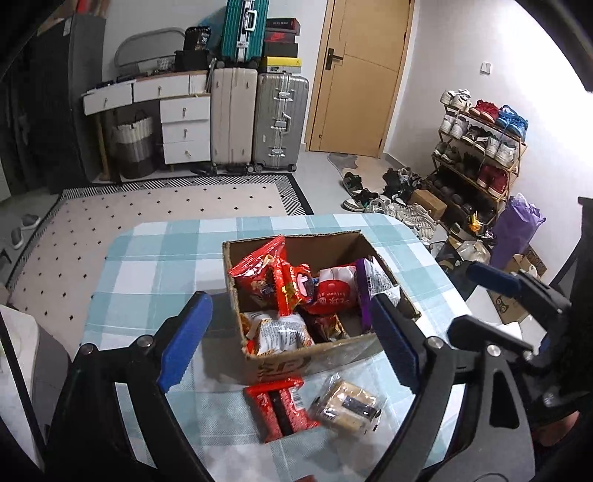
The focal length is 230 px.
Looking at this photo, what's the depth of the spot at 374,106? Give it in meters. 1.99
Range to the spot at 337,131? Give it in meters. 2.11
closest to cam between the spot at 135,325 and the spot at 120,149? spot at 135,325
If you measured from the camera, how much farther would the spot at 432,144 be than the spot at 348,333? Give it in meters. 1.46
